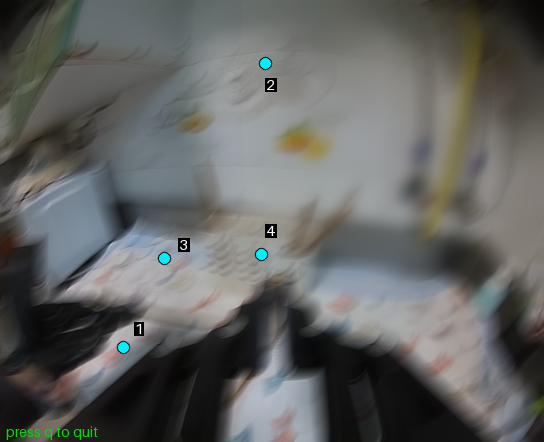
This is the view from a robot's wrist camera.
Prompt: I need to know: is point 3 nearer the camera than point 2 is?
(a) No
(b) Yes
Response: a

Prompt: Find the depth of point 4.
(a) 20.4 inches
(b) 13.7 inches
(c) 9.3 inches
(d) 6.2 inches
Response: b

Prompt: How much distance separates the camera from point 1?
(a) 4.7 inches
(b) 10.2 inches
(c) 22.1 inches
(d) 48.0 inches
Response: b

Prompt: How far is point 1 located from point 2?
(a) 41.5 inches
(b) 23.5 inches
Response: b

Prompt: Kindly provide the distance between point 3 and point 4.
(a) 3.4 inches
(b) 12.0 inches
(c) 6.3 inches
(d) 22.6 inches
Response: b

